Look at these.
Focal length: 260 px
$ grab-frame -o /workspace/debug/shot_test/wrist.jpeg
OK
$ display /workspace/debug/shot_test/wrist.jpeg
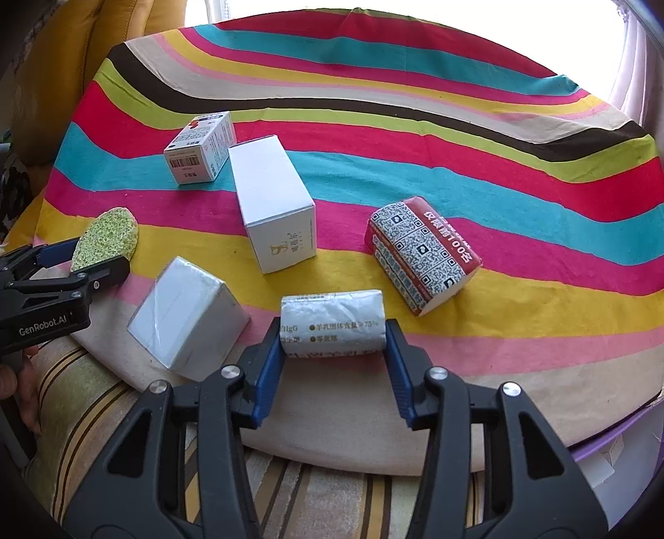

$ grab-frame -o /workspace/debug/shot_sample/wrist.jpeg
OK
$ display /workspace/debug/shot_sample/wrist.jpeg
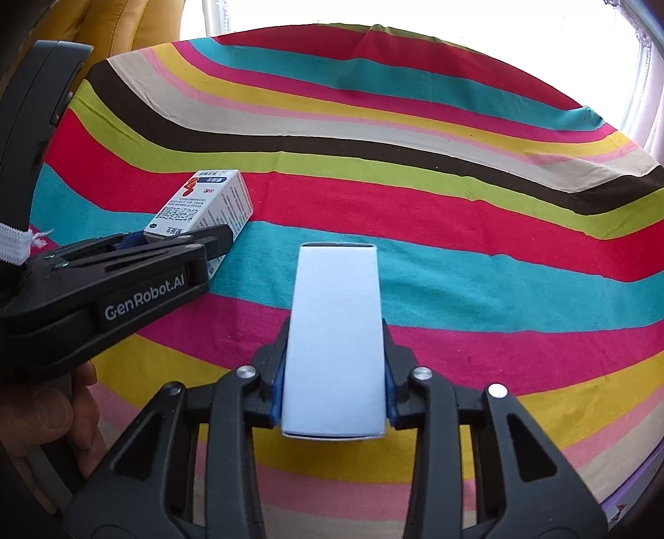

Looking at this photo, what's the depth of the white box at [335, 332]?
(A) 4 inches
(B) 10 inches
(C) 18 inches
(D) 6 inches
A
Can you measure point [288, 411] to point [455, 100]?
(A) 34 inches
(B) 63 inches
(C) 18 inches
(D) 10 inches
C
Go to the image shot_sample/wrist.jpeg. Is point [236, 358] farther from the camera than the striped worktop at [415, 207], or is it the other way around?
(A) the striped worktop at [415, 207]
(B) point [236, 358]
A
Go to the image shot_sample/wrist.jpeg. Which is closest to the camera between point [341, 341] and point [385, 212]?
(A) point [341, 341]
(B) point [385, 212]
A
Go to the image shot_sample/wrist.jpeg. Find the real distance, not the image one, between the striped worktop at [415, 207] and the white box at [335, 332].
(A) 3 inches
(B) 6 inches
B
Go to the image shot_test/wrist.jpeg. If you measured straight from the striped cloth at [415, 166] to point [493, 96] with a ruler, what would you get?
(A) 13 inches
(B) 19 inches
A
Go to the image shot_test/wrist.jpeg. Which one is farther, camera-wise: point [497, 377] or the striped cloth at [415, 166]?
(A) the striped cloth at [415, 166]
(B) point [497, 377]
A
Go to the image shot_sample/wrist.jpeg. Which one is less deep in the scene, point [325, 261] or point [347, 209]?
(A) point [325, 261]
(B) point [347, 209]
A
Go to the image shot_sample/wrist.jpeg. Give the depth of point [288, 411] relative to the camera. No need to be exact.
3 inches
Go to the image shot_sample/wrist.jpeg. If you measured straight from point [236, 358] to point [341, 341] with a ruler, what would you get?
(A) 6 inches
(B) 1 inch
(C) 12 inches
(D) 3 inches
D
